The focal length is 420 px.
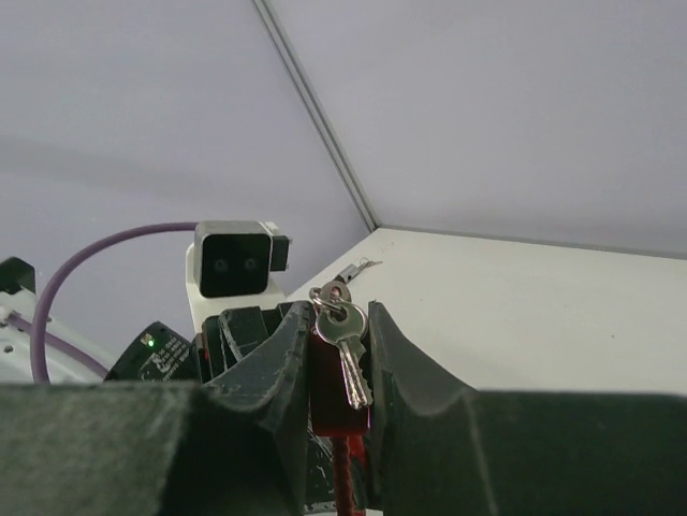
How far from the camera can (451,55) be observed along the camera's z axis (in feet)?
2.036

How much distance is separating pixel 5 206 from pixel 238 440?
904 mm

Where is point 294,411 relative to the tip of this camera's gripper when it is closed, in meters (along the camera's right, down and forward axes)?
(-0.008, 0.010, -0.071)

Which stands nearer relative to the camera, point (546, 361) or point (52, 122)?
point (546, 361)

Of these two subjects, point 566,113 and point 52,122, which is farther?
point 52,122

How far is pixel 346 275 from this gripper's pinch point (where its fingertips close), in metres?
0.706

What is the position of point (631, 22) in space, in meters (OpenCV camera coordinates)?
(0.297, -0.247, 0.429)

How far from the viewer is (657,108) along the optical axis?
45.5 centimetres

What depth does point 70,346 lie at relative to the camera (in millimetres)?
324

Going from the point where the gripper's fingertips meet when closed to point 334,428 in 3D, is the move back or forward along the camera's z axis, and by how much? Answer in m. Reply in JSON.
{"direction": "back", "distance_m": 0.031}

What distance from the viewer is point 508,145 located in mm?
635

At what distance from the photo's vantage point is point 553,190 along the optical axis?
0.620 meters

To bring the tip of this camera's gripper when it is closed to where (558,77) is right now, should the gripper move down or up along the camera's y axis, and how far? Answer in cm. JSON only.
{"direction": "up", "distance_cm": 24.7}

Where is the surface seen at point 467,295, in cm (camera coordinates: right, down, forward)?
(18.5, 5.1, 63.1)

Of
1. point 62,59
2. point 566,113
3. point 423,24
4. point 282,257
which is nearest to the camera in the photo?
point 282,257

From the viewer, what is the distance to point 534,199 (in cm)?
65.7

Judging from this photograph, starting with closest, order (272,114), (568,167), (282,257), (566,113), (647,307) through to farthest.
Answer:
(282,257)
(647,307)
(566,113)
(568,167)
(272,114)

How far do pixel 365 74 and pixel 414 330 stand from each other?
491mm

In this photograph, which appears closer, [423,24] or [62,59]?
[423,24]

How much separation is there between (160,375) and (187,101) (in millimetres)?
740

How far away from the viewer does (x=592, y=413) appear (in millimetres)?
33

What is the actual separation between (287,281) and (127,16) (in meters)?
0.622

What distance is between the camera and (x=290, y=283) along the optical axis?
3.334ft

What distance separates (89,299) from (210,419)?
3.004 feet

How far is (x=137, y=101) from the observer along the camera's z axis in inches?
31.92

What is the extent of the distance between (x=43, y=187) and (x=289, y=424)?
0.884m

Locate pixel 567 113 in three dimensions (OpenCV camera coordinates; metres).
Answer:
(0.287, -0.191, 0.536)
